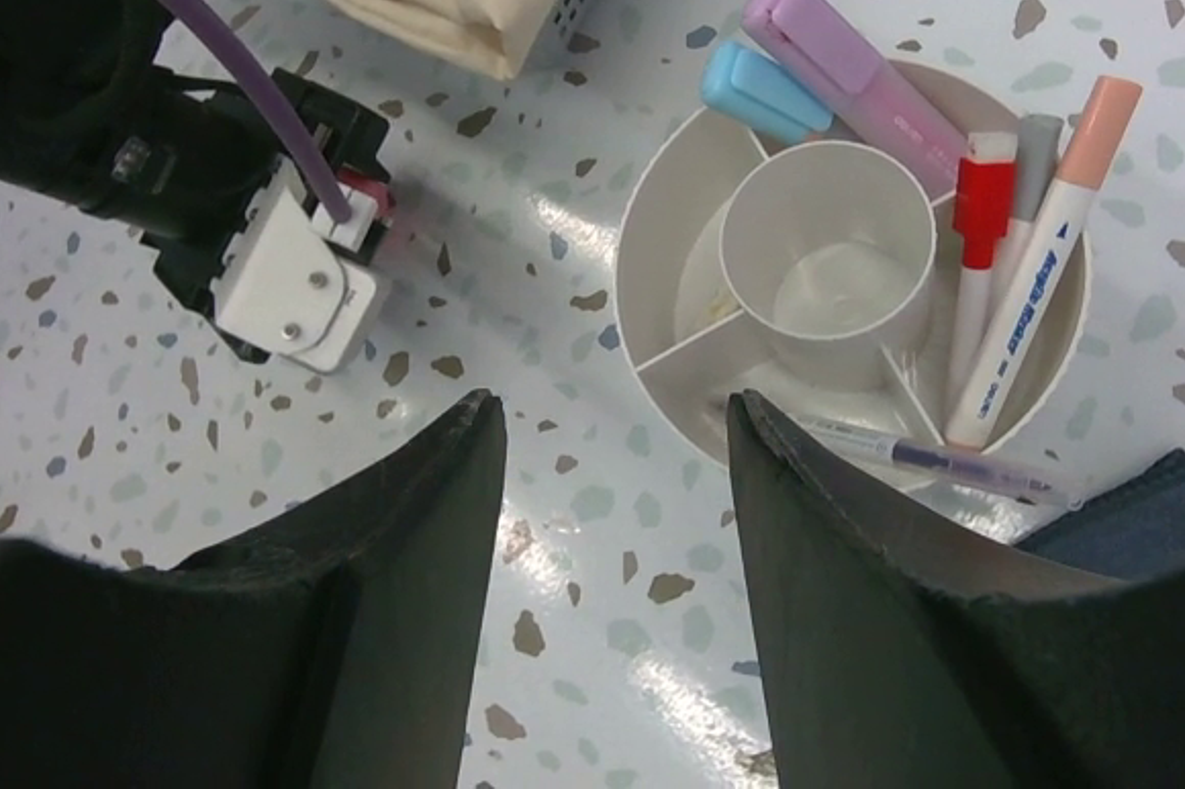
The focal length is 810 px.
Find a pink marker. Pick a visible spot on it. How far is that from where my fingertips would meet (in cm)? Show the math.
Where the fingertips would meet: at (613, 407), depth: about 14.9 cm
Pink marker: at (789, 17), depth: about 24.3 cm
Forward = object depth - fingertip depth = 24.3 - 14.9 = 9.4 cm
Right of the fingertips: about 5.2 cm
Down from the fingertips: about -10.7 cm
Straight-line distance = sqrt(forward^2 + right^2 + down^2) = sqrt(9.4^2 + 5.2^2 + (-10.7)^2) = 15.2 cm
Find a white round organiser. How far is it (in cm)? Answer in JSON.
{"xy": [697, 350], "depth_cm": 27.5}
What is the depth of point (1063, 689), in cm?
4.4
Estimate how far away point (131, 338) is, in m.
0.484
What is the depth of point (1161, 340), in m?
0.303
